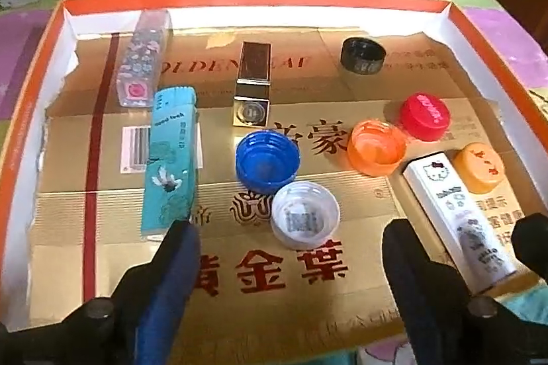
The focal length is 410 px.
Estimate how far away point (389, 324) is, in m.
0.157
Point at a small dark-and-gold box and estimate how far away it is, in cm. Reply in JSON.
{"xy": [252, 80], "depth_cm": 21.4}
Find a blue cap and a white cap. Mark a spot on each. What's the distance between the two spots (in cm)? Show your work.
Blue cap: pixel (267, 157), depth ≈ 19.2 cm
White cap: pixel (304, 217), depth ≈ 18.2 cm
Gap across the image ≈ 3.2 cm
Depth gap = 19.2 - 18.2 = 1.0 cm
Distance = √(gap across the image² + depth gap²) = √(3.2² + 1.0²) = 3.4 cm
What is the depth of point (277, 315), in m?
0.155
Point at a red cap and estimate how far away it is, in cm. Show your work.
Location: (425, 116)
Edge pixels: (405, 100), (444, 132)
Apparent size = √((444 - 405)² + (132 - 100)²) = 50 px
Real size ≈ 3.0 cm
Distance = focal length × real size / apparent size = 410 × 3.0 / 50 = 24.6 cm
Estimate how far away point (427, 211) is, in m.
0.196
